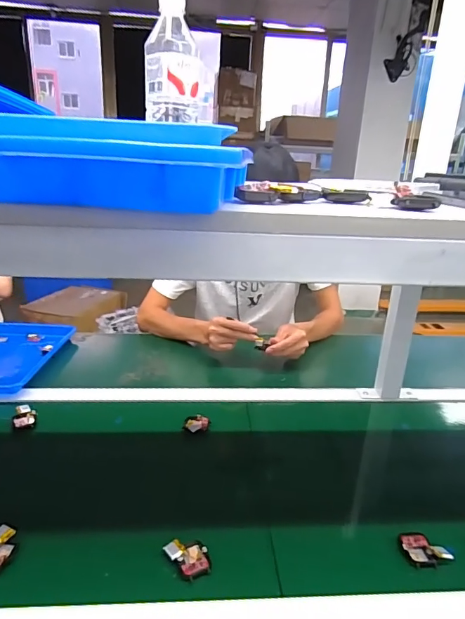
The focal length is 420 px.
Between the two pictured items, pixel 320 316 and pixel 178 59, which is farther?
pixel 320 316

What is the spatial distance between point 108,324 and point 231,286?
82.8 centimetres

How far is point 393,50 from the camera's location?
2.187 metres

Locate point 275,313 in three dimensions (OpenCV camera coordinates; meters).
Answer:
(0.121, 0.011, 1.178)

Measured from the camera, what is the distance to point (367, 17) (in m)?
2.232

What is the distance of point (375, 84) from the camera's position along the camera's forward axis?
2.280 meters

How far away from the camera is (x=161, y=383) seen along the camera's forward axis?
922 mm

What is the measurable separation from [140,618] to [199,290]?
805mm

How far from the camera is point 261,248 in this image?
1.081ft

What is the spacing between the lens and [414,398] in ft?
2.762

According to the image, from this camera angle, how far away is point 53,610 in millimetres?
458

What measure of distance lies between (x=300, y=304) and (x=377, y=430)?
475 mm

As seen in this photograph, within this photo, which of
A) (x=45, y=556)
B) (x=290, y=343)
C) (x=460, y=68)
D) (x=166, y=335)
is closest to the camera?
(x=45, y=556)

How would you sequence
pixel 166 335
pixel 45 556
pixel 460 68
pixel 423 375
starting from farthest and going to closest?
pixel 423 375, pixel 166 335, pixel 460 68, pixel 45 556

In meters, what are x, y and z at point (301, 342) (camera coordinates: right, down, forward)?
(0.150, 0.071, 0.913)

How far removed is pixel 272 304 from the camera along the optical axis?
1.153 meters

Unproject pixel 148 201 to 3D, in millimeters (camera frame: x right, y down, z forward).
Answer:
(-57, -74, 286)

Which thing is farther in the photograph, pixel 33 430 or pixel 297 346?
pixel 297 346

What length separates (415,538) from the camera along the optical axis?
1.733 feet

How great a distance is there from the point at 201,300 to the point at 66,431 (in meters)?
0.540

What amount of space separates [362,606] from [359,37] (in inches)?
105.10

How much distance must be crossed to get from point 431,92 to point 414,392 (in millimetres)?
552

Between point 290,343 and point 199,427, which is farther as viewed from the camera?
point 290,343
